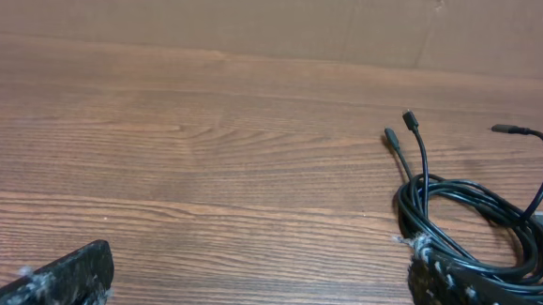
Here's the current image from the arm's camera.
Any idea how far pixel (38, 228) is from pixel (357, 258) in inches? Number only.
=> 10.3
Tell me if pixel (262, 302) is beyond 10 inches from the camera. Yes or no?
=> no
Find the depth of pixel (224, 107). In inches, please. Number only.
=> 16.1
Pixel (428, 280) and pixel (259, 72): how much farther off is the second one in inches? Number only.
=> 16.4
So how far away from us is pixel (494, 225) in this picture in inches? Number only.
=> 11.5
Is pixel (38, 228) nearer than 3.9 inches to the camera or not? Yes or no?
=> no
